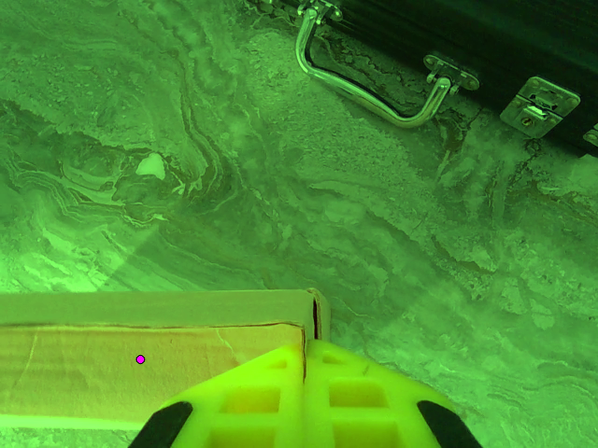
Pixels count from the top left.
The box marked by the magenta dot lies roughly 5 cm from the fingertips.
